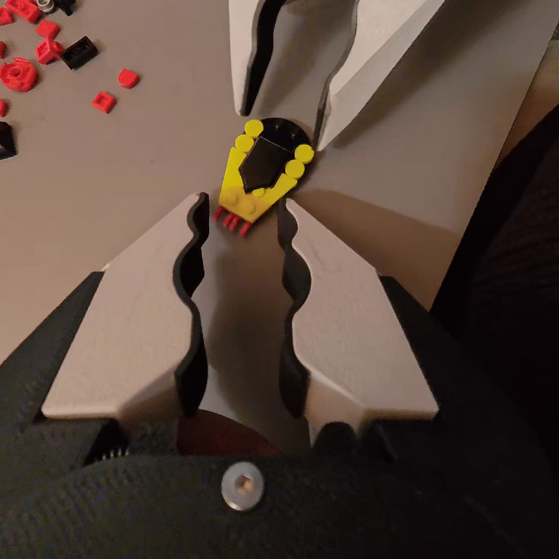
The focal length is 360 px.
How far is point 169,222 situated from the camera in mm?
112

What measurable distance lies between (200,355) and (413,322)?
4.8 cm

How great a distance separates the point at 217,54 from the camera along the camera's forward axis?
6.27 inches

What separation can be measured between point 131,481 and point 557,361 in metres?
0.116

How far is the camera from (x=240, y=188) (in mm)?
146

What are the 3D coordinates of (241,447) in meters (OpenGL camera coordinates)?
(-0.015, -0.062, -0.143)

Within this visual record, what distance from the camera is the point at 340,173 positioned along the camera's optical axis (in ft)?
0.516

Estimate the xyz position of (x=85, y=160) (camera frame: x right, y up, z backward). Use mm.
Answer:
(-88, 54, -151)

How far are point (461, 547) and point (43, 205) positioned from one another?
0.565 ft

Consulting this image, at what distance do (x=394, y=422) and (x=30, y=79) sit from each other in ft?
0.645

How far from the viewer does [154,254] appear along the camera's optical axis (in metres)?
0.099

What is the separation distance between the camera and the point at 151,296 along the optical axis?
0.086m

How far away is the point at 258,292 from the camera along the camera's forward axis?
0.150 m

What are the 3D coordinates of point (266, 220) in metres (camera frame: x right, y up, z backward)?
(-0.006, 0.026, -0.153)

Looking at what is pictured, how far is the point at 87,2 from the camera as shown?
0.158 meters

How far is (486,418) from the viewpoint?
6.9cm
